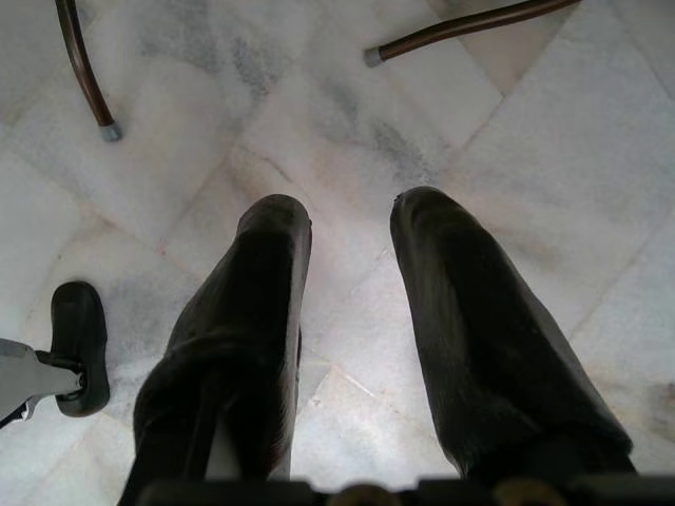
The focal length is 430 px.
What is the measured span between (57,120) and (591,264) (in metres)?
0.87

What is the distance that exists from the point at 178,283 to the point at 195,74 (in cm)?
32.1

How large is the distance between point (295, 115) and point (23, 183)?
41.9 cm

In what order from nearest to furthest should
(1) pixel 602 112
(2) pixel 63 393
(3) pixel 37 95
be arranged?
(2) pixel 63 393, (3) pixel 37 95, (1) pixel 602 112

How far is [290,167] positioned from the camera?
2.177ft

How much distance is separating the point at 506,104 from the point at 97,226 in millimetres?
667

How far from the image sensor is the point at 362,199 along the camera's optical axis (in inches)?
26.43

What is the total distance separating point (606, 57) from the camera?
700 millimetres

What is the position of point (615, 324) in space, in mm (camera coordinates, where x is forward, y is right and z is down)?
(704, 464, 126)

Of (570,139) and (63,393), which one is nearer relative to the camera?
(63,393)

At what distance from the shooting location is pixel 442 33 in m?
0.58

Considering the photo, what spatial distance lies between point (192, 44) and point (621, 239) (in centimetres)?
75.6

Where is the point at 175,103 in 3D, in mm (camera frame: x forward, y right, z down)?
(651, -245, -221)

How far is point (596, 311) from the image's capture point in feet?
2.31

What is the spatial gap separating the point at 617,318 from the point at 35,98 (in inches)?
38.54

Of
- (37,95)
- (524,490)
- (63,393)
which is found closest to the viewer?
(524,490)

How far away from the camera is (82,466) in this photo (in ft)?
2.13

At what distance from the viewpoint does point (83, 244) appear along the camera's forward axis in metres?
0.64

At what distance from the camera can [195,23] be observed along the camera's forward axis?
65.4 cm

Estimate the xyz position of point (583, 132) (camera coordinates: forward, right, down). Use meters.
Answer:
(0.697, 0.407, -0.191)

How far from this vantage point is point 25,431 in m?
0.64

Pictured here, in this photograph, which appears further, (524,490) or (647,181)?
(647,181)
